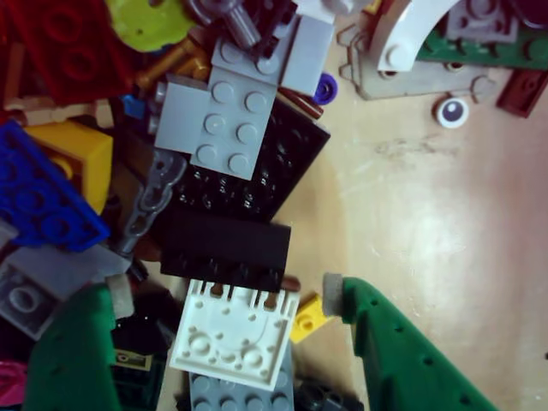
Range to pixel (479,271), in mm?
approximately 165 mm
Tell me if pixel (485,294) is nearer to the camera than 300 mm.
yes
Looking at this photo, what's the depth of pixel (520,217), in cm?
approximately 15.4 cm
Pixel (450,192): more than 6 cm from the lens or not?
yes
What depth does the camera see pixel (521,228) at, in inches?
approximately 6.1 in
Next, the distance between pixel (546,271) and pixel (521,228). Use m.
approximately 0.035 m
